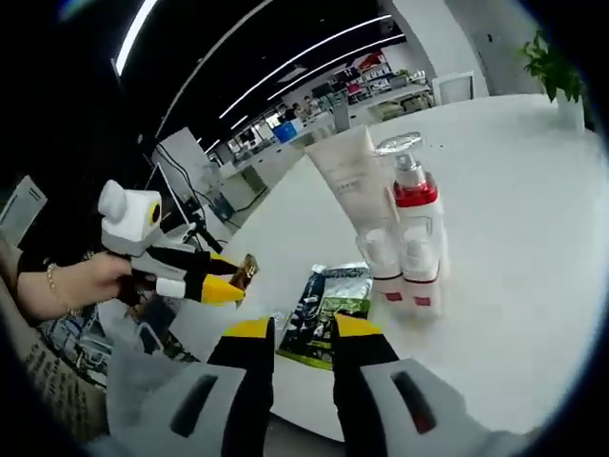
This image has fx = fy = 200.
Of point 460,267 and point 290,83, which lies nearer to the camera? point 460,267
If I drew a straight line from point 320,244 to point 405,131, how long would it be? About 583 millimetres, straight-line.
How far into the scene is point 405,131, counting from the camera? Depth: 622 millimetres.
